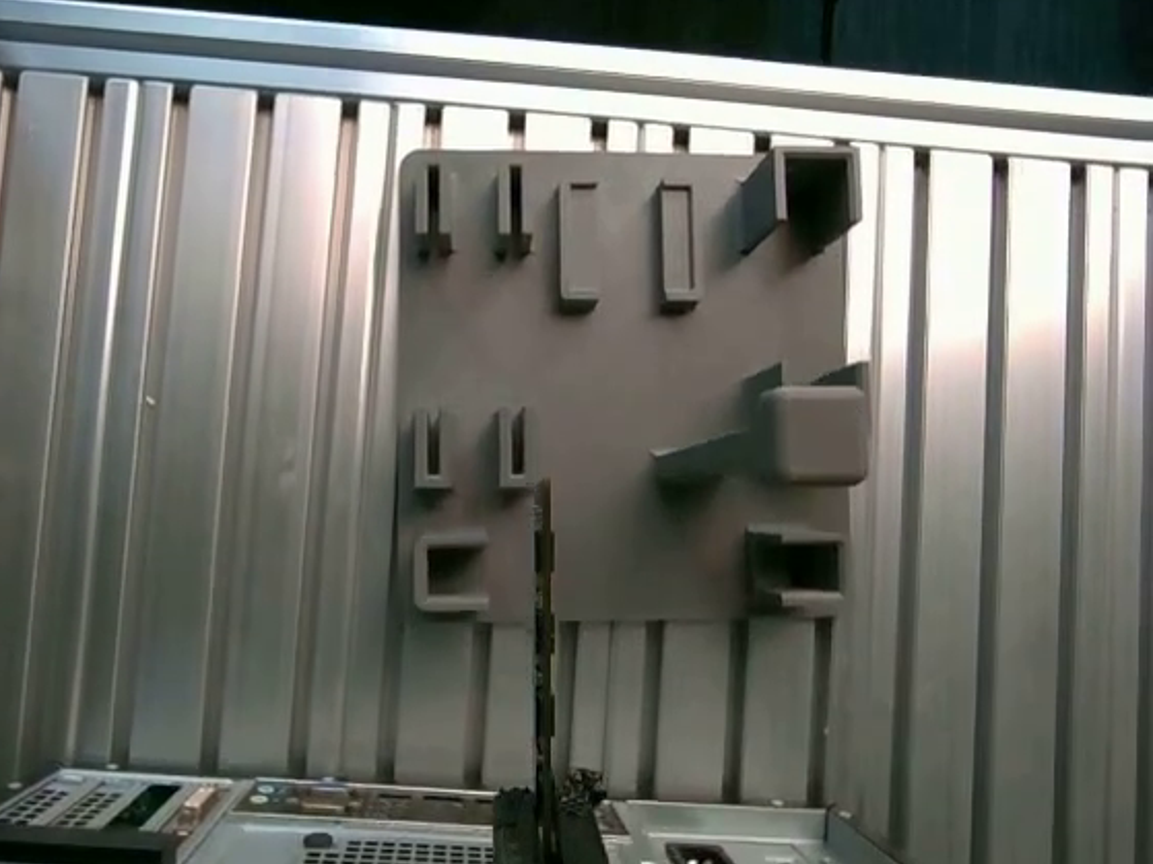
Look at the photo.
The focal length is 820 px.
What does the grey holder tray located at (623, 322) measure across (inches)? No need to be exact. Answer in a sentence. The grey holder tray located at (623, 322) measures 8 in across.
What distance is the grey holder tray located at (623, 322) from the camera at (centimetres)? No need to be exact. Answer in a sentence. Along the camera's viewing axis, the grey holder tray located at (623, 322) is 37 cm out.
